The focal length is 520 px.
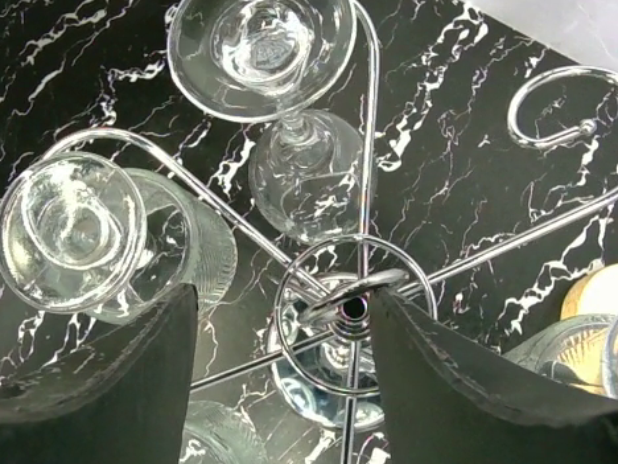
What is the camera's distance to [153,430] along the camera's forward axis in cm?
9.8

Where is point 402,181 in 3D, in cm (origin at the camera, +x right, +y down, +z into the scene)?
(9.4, -5.1, 53.2)

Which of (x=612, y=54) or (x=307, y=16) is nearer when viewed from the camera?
(x=307, y=16)

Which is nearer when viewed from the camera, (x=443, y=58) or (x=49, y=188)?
(x=49, y=188)

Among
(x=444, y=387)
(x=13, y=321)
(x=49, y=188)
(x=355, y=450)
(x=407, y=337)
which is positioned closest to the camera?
(x=444, y=387)

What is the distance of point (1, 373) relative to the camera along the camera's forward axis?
0.504 meters

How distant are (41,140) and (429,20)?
45.5cm

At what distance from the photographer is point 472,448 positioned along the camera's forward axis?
0.067 m

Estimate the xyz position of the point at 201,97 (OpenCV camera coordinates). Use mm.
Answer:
(-39, -48, 184)

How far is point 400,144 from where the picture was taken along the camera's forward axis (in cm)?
54.2

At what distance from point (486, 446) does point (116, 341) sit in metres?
0.068

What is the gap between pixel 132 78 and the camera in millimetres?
580

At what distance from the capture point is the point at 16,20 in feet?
2.006

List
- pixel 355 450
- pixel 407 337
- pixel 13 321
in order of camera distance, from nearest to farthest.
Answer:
pixel 407 337 → pixel 355 450 → pixel 13 321

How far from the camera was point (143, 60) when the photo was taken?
0.586 meters

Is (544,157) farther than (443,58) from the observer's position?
No

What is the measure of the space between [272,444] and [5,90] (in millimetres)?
497

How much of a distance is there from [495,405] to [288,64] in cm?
15.1

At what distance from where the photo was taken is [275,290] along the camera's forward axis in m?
0.511

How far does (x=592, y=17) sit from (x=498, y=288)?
0.891 feet

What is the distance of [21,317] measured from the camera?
0.517 m

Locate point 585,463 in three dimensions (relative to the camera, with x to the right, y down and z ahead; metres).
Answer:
(0.025, 0.021, 0.048)

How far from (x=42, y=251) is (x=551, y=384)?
0.161 m
